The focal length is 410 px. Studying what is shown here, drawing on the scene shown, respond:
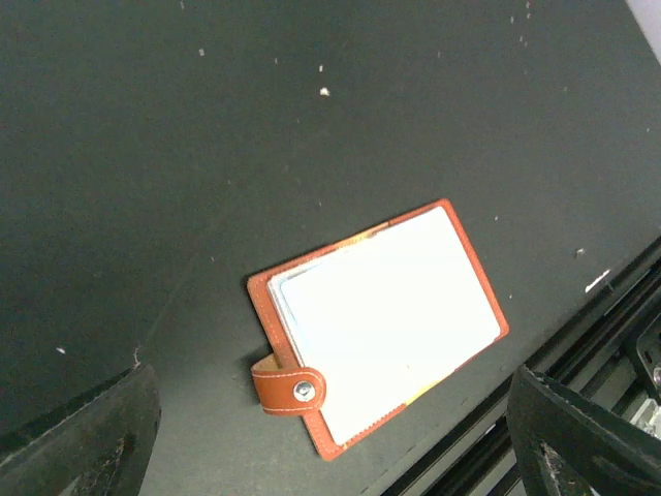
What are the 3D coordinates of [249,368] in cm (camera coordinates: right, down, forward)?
(-4.2, 6.0, 20.7)

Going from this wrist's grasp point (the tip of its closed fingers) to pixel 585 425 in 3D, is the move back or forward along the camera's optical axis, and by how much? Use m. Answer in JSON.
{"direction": "back", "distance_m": 0.029}

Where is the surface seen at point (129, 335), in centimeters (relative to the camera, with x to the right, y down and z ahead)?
(-9.4, 3.9, 18.7)

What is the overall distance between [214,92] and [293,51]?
6.7 cm

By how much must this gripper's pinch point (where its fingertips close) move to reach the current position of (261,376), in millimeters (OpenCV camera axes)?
(-34, 27, 98)

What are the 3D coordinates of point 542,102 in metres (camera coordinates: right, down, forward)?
(0.197, -0.138, 0.375)

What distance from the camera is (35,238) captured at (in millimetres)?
181

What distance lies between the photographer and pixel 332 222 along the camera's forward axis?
0.247 meters

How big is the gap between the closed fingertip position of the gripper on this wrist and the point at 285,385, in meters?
0.099

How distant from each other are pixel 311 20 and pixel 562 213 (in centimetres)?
25.7

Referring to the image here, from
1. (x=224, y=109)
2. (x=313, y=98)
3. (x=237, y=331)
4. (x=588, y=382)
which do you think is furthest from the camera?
(x=588, y=382)

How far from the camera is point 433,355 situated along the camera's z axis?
0.813 feet

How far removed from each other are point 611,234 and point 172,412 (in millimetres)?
392

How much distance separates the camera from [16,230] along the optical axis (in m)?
0.178

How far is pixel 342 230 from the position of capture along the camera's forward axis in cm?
24.9

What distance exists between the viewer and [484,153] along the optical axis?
1.057ft

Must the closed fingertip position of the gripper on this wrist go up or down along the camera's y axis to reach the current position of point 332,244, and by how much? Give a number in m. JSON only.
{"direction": "up", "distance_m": 0.037}

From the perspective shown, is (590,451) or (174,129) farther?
(174,129)

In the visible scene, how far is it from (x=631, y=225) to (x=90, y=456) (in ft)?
1.530

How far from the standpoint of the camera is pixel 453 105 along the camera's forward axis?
12.60 inches

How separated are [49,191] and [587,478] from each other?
0.222 m

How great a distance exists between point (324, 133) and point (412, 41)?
0.416 ft

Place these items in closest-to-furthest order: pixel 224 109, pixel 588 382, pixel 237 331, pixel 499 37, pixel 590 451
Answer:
pixel 590 451, pixel 237 331, pixel 224 109, pixel 588 382, pixel 499 37

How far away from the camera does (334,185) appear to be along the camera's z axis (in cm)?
25.5

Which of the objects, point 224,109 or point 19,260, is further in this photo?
point 224,109

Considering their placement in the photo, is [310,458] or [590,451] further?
[310,458]

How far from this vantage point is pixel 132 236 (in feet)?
0.650
